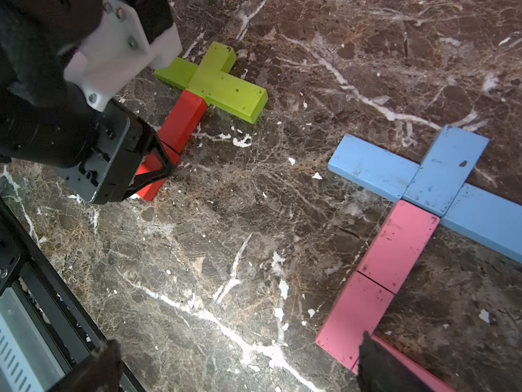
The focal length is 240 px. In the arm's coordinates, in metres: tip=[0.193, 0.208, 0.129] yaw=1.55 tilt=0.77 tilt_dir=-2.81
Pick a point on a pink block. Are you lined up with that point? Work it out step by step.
Pink block: at (398, 244)
Spot straight below the gripper: (282, 313)
Error right in the picture ≈ 0.090 m
Error up in the picture ≈ 0.051 m
Picture right, in the arm's axes = (cos(yaw), sin(yaw)) = (cos(1.55), sin(1.55)) = (0.021, 1.000)
Picture up, in the arm's axes = (-sin(yaw), cos(yaw)) = (-1.000, 0.021)
Move = error right · picture right + error up · picture up = 0.090 · (0.021, 1.000) + 0.051 · (-1.000, 0.021) = (-0.049, 0.091) m
Target = tip + move = (0.193, 0.208) + (-0.049, 0.091) = (0.144, 0.299) m
Length of the move = √((-0.049)² + 0.091²) = 0.103 m
Lined up (within 0.02 m)? 0.103 ≥ 0.02, so no
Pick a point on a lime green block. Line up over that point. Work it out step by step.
Lime green block: at (176, 75)
Spot straight below the gripper: (282, 313)
Error right in the picture ≈ -0.111 m
Error up in the picture ≈ 0.243 m
Picture right, in the arm's axes = (cos(yaw), sin(yaw)) = (cos(1.55), sin(1.55)) = (0.021, 1.000)
Picture up, in the arm's axes = (-sin(yaw), cos(yaw)) = (-1.000, 0.021)
Move = error right · picture right + error up · picture up = -0.111 · (0.021, 1.000) + 0.243 · (-1.000, 0.021) = (-0.245, -0.106) m
Target = tip + move = (0.193, 0.208) + (-0.245, -0.106) = (-0.052, 0.102) m
Length of the move = √((-0.245)² + (-0.106)²) = 0.267 m
Lined up already (within 0.02 m)? 0.267 ≥ 0.02, so no
